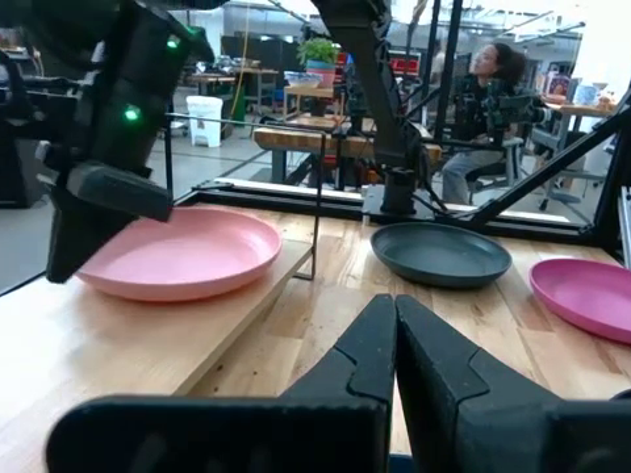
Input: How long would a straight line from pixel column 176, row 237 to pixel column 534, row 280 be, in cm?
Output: 45.1
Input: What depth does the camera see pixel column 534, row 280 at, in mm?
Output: 527
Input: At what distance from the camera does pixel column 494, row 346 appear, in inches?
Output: 16.5
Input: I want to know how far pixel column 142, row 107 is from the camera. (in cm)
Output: 31.4
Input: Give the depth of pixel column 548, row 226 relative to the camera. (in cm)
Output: 74.5
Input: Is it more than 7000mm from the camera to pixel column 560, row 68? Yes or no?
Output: No.
